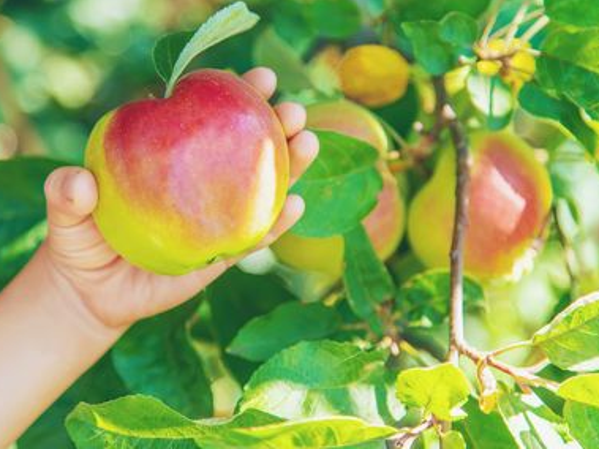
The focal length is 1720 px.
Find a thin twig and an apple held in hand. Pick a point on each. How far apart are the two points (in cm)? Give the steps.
Thin twig: pixel (459, 220), depth ≈ 62.6 cm
Apple held in hand: pixel (188, 174), depth ≈ 58.8 cm
Offset in the image plane ≈ 9.8 cm
Depth offset = 62.6 - 58.8 = 3.8 cm
Straight-line distance = √(offset in the image plane² + depth offset²) = √(9.8² + 3.8²) = 10.5 cm
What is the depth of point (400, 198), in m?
0.680
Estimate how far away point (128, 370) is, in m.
0.669
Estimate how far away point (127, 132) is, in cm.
58.9
